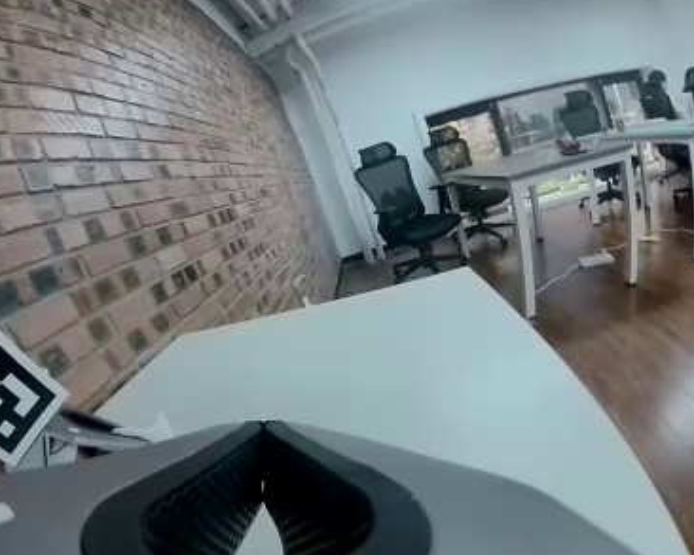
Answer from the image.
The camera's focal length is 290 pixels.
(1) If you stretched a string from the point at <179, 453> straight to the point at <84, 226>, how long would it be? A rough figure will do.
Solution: 22 inches
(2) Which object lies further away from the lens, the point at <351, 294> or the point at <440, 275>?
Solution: the point at <351, 294>
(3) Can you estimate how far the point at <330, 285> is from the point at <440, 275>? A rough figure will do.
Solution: 78 inches
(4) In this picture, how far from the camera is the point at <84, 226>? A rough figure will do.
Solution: 15 inches
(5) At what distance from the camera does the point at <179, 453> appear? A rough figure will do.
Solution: 3 inches
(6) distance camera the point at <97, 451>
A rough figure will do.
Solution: 6 inches
